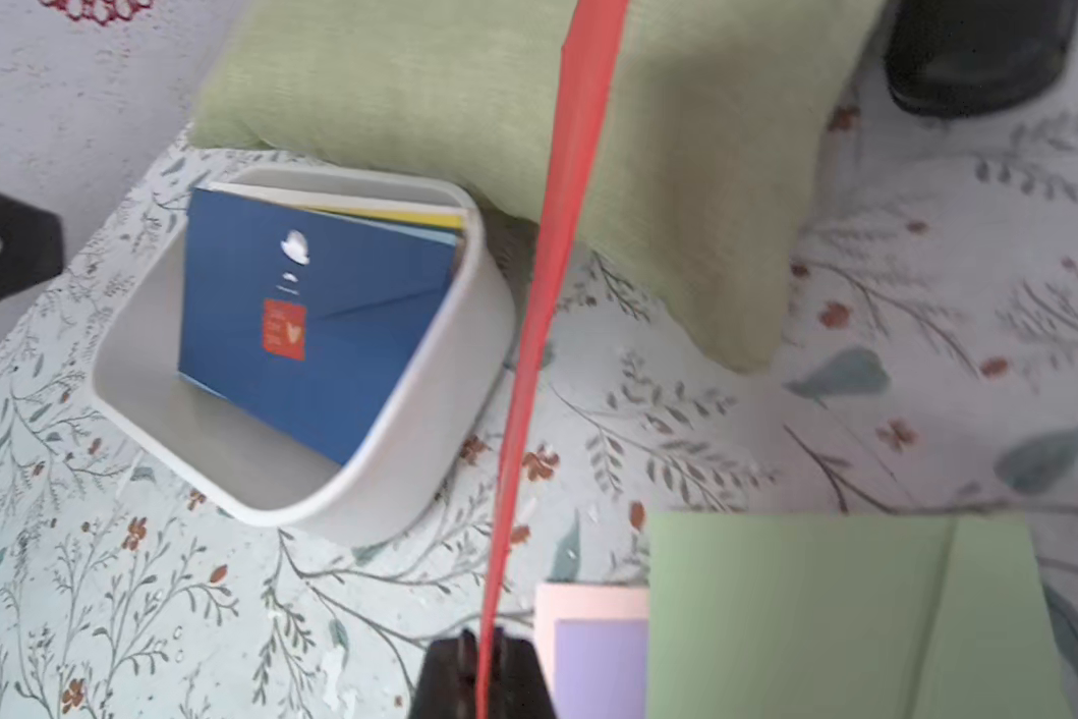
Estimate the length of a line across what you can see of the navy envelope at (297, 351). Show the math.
Real size ≈ 10.8 cm
Opposite edges: (282, 431), (325, 214)
Apparent size = √((325 - 282)² + (431 - 214)²) = 221 px
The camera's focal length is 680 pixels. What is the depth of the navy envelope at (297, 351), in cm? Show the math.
Depth = focal length · real size / apparent size = 680 · 10.8 / 221 = 33.2 cm
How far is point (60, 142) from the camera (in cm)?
70.2
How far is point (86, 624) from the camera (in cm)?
37.3
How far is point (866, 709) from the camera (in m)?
0.198
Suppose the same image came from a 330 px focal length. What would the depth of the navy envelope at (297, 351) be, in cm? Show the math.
Depth = focal length · real size / apparent size = 330 · 10.8 / 221 = 16.1 cm
